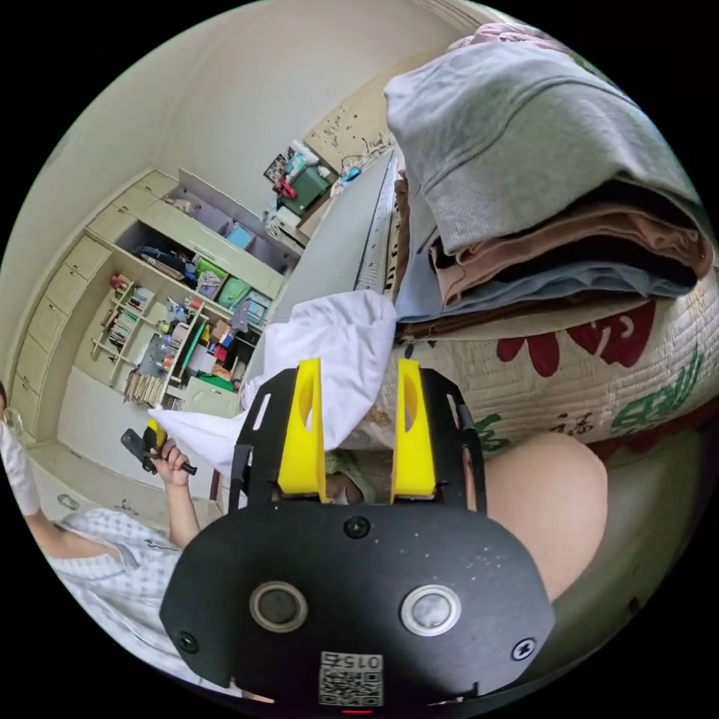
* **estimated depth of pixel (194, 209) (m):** 1.92
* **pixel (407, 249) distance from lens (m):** 0.27
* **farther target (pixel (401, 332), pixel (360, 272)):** pixel (360, 272)
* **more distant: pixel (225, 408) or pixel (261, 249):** pixel (261, 249)
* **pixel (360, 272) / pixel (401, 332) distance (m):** 0.21
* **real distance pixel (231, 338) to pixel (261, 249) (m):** 1.60
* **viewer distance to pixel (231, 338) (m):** 2.15
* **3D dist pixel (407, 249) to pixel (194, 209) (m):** 3.47
